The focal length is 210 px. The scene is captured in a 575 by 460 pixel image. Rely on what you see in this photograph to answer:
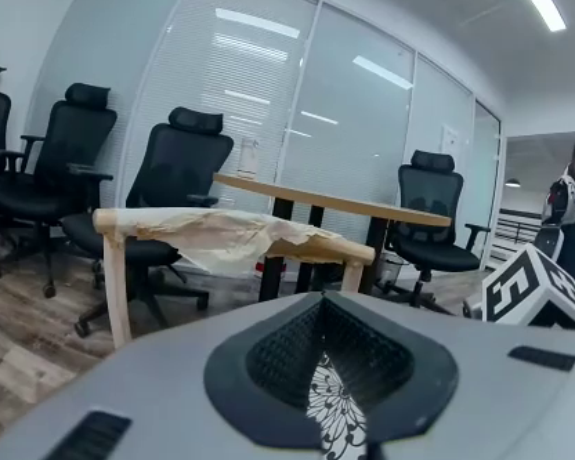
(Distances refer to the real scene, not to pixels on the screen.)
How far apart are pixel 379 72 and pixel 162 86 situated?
1.735 metres

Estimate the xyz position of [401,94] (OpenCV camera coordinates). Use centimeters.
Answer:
(101.9, -119.2, 143.3)

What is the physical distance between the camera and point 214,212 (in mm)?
300

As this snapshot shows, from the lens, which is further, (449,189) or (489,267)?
(489,267)

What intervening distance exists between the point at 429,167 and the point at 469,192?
47.99 inches

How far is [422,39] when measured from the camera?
1.308m

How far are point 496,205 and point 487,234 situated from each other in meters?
0.444

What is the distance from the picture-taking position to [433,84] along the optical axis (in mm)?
1466

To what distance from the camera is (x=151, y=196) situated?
1.064 m

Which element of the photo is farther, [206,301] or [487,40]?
[487,40]

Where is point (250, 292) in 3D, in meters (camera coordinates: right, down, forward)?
(-0.247, 0.421, 1.427)

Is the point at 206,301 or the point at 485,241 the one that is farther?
the point at 485,241

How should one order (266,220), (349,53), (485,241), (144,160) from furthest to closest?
(485,241)
(349,53)
(144,160)
(266,220)

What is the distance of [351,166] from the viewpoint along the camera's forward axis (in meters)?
1.514

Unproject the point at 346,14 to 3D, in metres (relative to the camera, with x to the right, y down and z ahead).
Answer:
(0.458, -1.827, 1.140)

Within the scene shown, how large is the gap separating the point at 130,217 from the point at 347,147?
5.018 feet

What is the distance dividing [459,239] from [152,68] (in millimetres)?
3439

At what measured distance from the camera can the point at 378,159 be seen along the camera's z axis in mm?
1548

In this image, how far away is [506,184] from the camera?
212.9 cm

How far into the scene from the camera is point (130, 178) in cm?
125.5

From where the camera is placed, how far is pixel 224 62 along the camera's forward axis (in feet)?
3.756

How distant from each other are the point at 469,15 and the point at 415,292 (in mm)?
3492

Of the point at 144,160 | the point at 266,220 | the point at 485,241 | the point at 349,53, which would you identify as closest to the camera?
the point at 266,220
